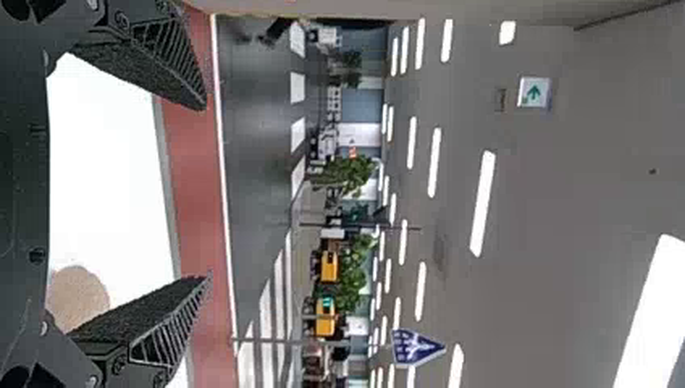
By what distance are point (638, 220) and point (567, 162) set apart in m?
0.759

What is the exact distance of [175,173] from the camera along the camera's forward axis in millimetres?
2215

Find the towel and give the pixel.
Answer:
(76, 299)

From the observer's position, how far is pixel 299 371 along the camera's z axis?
26.252 ft

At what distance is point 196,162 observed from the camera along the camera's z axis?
8.238 ft

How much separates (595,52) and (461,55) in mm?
3101

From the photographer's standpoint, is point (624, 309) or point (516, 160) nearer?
point (624, 309)

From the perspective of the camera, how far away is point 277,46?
5.074 metres

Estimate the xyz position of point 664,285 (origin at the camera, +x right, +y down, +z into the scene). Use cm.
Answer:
(163.9, 47.3, 176.5)

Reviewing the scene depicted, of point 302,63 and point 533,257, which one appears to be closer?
point 533,257

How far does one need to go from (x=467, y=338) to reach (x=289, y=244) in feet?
11.451

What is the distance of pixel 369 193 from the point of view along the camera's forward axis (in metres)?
13.238

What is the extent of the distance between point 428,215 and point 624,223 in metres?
4.928

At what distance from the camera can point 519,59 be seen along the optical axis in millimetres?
3407

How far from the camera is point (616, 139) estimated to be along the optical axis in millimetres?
2136

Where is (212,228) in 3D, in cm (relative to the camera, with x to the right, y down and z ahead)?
(-107.3, 29.9, 287.8)

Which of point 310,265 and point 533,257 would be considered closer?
point 533,257

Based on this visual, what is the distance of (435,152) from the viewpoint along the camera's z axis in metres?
6.472
